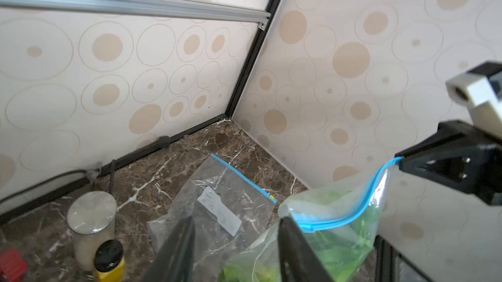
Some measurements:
Which direction, up or down in its own view, must the hand go to point right at the small yellow bottle?
(A) up
(B) down
-> (B)
How close are the fingertips to the metal lid at [92, 209], distance-wise?
(A) 130 centimetres
(B) 246 centimetres
(C) 68 centimetres
(D) 36 centimetres
-> (D)
Should you shift left or right to be lined up with the small yellow bottle?
(A) left
(B) right
-> (A)
